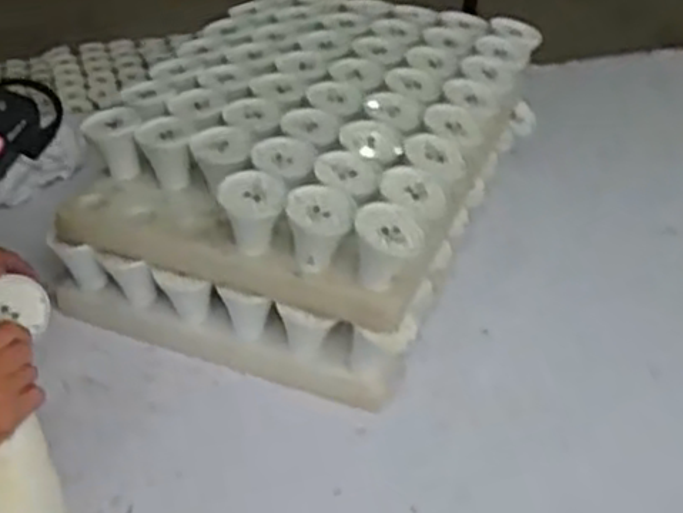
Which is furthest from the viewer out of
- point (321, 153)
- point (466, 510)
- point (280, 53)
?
point (280, 53)

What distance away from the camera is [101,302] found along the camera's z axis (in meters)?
1.033

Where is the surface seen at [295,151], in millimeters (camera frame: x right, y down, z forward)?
(-46, -104, 981)

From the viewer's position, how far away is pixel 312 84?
1.107m

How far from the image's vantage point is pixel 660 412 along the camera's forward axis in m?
0.979

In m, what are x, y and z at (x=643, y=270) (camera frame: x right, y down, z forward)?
(0.347, 0.014, 1.194)

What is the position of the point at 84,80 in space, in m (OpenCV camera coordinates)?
(-0.593, -0.407, 2.221)

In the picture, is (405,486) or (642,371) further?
(642,371)

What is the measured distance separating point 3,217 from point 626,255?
2.524ft

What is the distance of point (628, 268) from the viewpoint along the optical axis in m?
1.195

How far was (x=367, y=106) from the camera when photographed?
41.36 inches

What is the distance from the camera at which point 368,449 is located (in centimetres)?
92.3

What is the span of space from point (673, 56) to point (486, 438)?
0.999m

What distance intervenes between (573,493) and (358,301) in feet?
0.801

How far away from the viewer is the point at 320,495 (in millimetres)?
867

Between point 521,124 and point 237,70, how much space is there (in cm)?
39.8

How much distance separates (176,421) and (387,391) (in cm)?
19.9

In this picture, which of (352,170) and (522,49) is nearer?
(352,170)

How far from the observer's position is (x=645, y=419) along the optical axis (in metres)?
0.972

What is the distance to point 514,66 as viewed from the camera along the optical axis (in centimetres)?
119.5

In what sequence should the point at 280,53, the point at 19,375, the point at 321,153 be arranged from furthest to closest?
the point at 280,53 > the point at 321,153 > the point at 19,375

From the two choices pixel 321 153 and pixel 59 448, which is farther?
pixel 321 153

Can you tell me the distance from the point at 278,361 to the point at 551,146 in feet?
2.174
